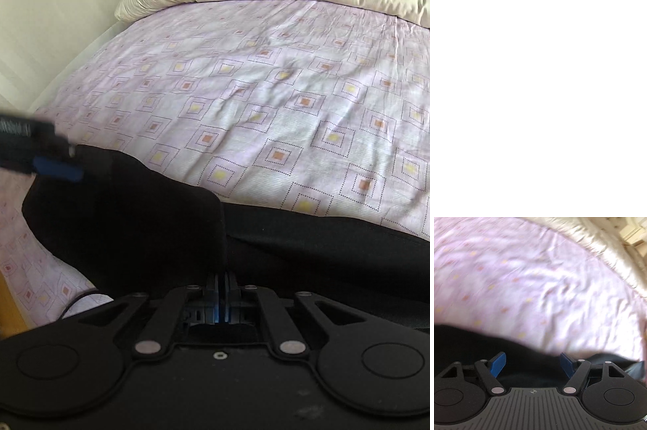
Operator: What's the z-distance of the bed sheet at (518, 274) from the camera?
Robot: About 0.279 meters
Operator: Quick one: the cream pillow at (616, 258) nearer the lens than the black pants at (452, 341)? Answer yes or no.
Robot: No
Operator: which is deeper the spot at pixel (616, 247) or the spot at pixel (481, 261)
Robot: The spot at pixel (616, 247)
